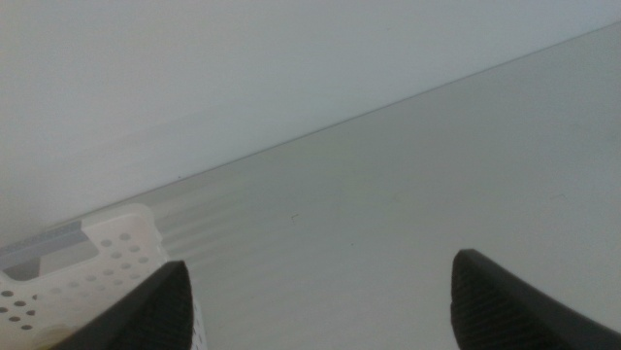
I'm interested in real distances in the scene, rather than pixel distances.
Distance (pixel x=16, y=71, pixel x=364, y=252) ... 370 millimeters.
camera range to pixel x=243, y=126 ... 525 millimeters.
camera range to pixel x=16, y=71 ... 404 millimeters.
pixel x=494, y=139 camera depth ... 514 millimeters.
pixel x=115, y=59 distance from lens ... 422 millimeters.
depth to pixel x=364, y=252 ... 446 millimeters.
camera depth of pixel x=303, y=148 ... 565 millimeters.
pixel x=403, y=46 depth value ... 505 millimeters.
